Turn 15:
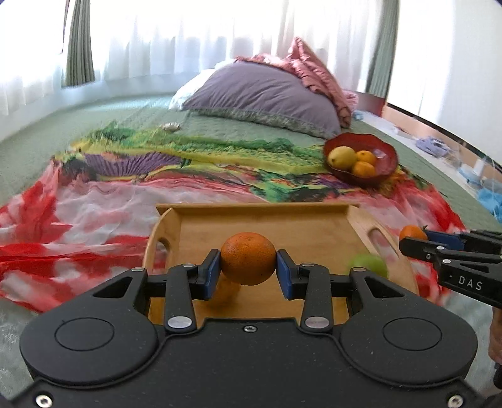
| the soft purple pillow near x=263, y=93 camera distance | 0.888 m |
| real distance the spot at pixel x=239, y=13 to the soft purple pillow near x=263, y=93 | 0.854 m |
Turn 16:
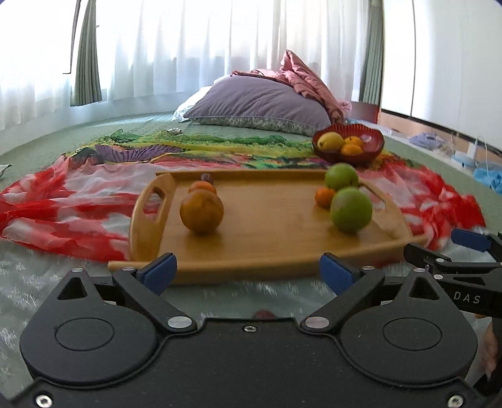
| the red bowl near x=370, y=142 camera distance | 0.620 m |
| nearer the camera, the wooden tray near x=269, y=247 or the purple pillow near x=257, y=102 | The wooden tray |
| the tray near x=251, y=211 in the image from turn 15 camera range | 0.395 m |
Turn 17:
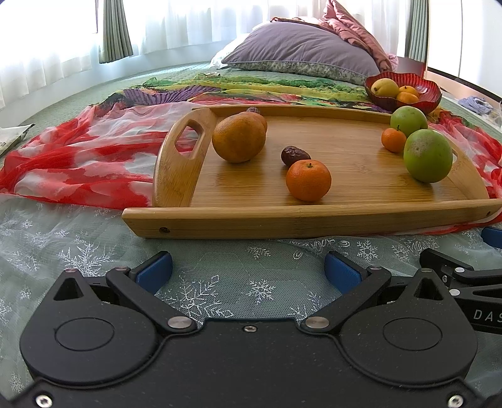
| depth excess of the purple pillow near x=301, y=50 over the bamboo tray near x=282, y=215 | 0.638 m |
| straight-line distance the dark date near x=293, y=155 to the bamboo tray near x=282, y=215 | 0.086 m |
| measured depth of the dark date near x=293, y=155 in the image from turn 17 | 0.213 m |
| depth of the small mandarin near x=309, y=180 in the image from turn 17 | 0.172 m |
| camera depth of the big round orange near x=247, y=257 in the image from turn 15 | 0.129 m |
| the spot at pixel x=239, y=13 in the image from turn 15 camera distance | 1.185 m |
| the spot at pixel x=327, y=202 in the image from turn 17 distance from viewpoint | 0.187 m |
